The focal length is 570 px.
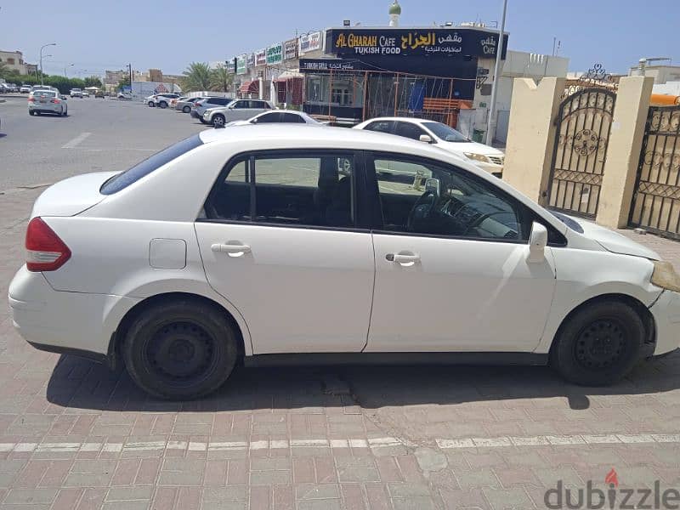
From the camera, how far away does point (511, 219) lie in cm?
386

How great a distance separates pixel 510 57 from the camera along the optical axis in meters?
30.8

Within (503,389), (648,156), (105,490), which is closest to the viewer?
(105,490)

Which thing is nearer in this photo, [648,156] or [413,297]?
[413,297]

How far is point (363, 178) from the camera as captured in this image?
3705mm

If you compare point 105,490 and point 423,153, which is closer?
point 105,490

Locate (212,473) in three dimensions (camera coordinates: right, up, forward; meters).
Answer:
(-0.68, -1.15, 3.00)

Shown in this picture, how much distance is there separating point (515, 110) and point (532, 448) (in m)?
9.84

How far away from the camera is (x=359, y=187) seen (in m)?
3.69

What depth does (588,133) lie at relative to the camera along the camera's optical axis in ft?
34.1

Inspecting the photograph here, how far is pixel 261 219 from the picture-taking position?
3.59 meters

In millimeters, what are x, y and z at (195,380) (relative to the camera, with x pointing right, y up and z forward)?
(-936, -810, 3664)

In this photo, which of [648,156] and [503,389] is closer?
[503,389]

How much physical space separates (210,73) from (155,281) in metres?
73.6

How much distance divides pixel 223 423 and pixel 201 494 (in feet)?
2.12

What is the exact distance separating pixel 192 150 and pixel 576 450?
3.00 meters

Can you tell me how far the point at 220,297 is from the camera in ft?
11.4

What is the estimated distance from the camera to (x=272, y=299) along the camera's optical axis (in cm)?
352

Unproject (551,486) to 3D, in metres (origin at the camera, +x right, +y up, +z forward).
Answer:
(1.14, -1.25, 3.05)

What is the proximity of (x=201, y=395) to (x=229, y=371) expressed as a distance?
0.84ft

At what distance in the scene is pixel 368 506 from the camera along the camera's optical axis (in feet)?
9.25

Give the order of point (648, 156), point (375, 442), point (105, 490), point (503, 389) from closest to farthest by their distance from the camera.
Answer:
point (105, 490)
point (375, 442)
point (503, 389)
point (648, 156)

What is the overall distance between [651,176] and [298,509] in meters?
8.90
